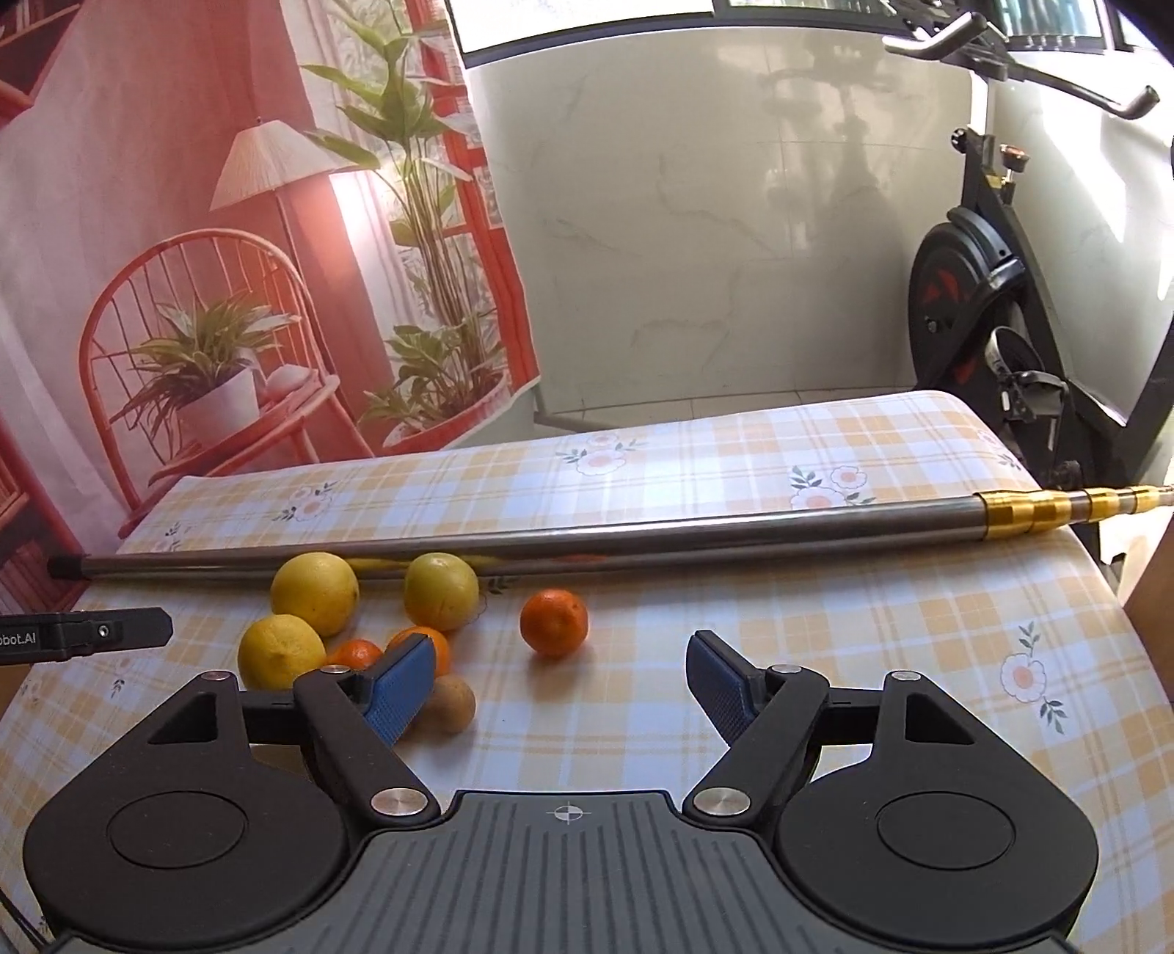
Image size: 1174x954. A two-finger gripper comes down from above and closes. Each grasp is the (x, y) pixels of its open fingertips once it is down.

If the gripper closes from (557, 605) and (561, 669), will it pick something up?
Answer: Yes

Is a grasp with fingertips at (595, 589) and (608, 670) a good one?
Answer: No

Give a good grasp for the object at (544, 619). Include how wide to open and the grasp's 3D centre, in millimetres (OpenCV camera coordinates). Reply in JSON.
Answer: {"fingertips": [[516, 603], [600, 677]], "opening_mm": 75, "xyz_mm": [-3, 66, 288]}

